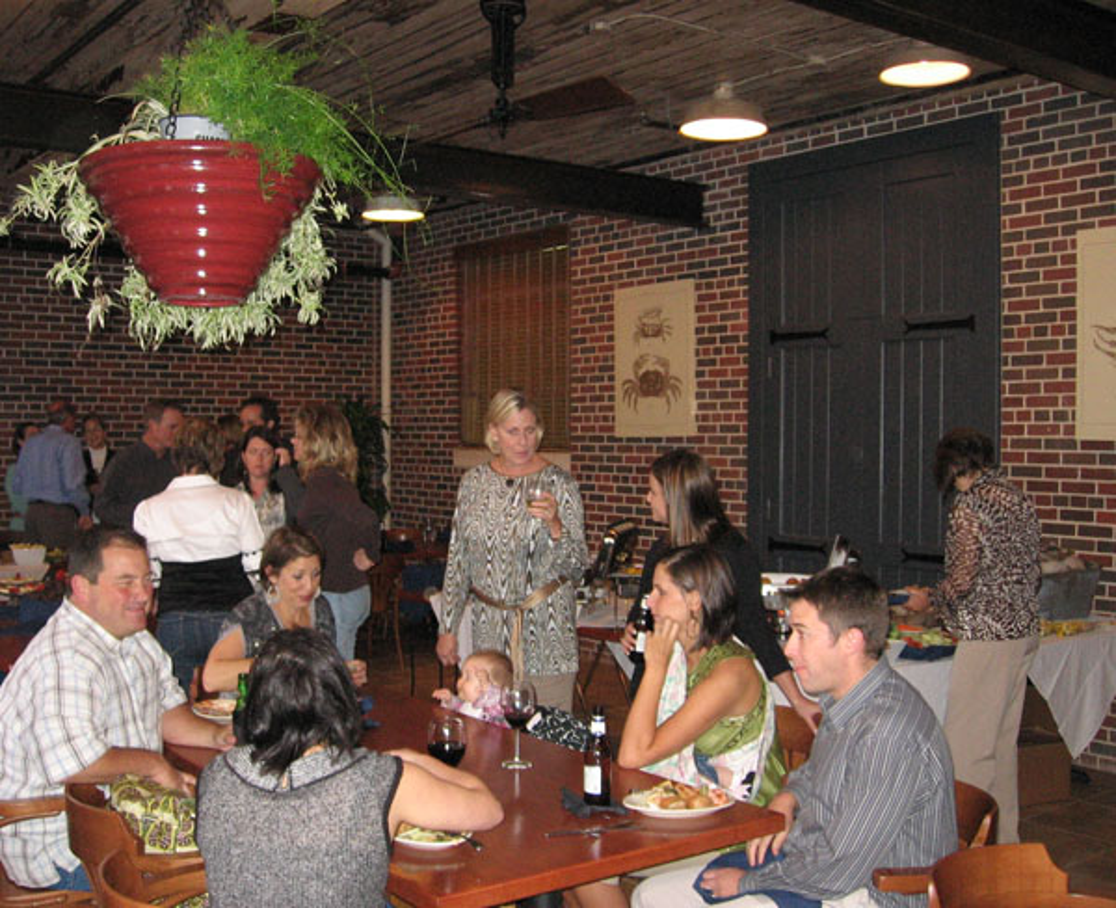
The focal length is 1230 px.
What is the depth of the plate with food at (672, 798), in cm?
281.2
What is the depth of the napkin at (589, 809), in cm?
280.7
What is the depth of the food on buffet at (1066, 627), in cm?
577.3
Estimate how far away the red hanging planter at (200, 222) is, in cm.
197.7
